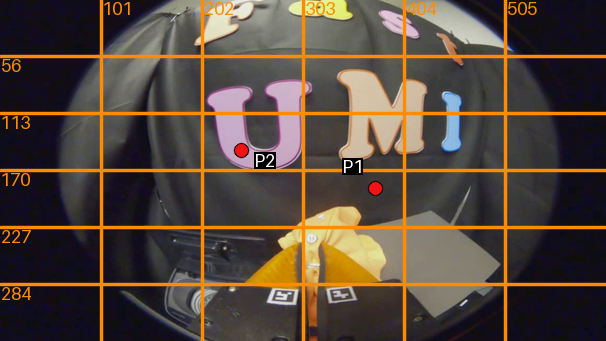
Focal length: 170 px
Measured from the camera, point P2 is 505 mm away.
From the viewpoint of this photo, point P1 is 557 mm away.
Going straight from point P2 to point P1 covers 469 mm.
